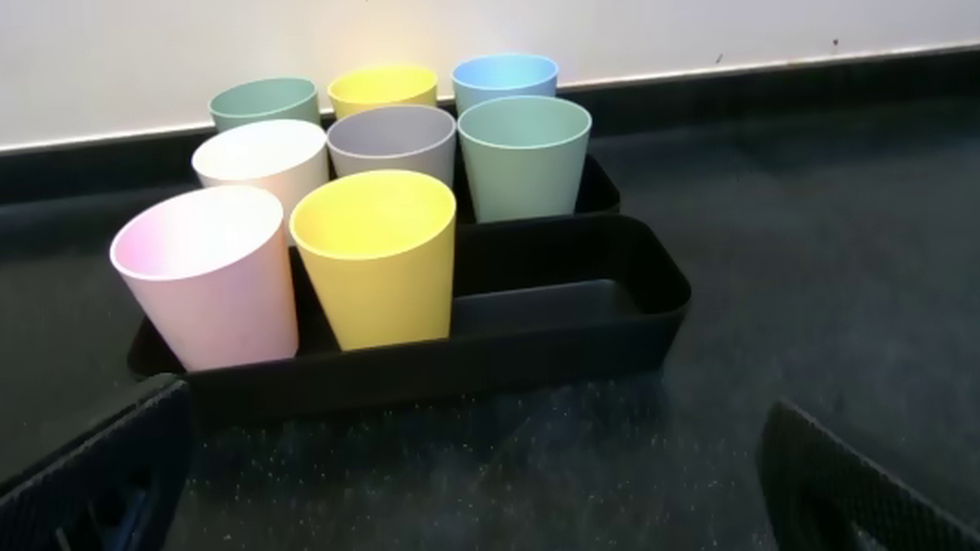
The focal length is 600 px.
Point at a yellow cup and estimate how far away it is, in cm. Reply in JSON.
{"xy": [374, 219], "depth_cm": 31.7}
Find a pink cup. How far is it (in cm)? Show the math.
Position in the image: (197, 250)
Edge pixels: (191, 194), (214, 367)
Apparent size = sqrt((214 - 191)^2 + (367 - 194)^2) = 175 px
True size ≈ 9.1 cm
Distance = focal length * true size / apparent size = 600 * 9.1 / 175 = 31.2 cm
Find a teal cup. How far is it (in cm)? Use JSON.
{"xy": [521, 131], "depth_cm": 41.6}
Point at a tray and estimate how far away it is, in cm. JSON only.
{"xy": [570, 283], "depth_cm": 36.4}
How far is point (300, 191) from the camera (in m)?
0.350
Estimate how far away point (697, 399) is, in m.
0.286
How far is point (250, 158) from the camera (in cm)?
38.3
